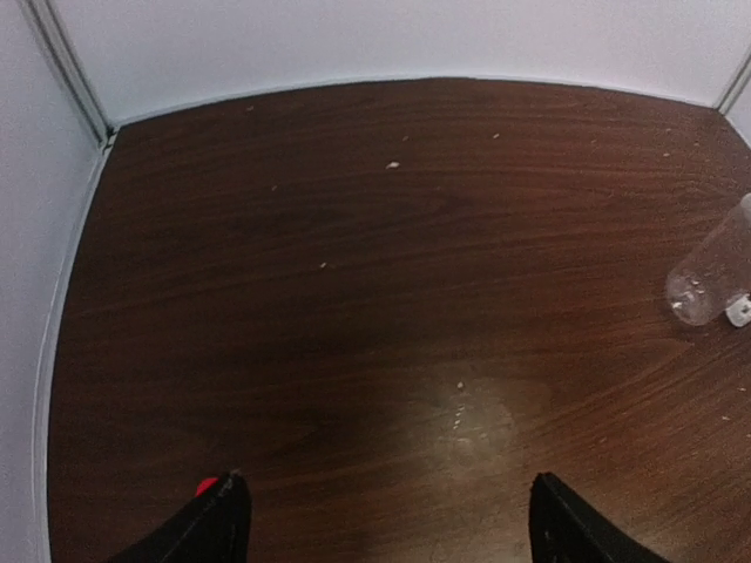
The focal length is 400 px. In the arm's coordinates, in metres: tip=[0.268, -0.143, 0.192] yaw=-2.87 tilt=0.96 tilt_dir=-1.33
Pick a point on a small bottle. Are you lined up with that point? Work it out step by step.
Small bottle: pixel (710, 284)
Going straight down, the gripper lands at: (376, 501)
Offset right in the picture: about 0.298 m
Offset up in the picture: about 0.148 m
Picture right, in the arm's axes = (cos(yaw), sin(yaw)) = (cos(-2.87), sin(-2.87)) = (-0.963, -0.268)
Picture up, in the arm's axes = (-sin(yaw), cos(yaw)) = (0.268, -0.963)
Move = offset right * picture right + offset up * picture up = 0.298 * (-0.963, -0.268) + 0.148 * (0.268, -0.963) = (-0.247, -0.222) m
Target = tip + move = (0.268, -0.143) + (-0.247, -0.222) = (0.021, -0.365) m
Distance to move = sqrt((-0.247)^2 + (-0.222)^2) = 0.332 m
Lined up (within 0.02 m)? 0.332 >= 0.02, so no
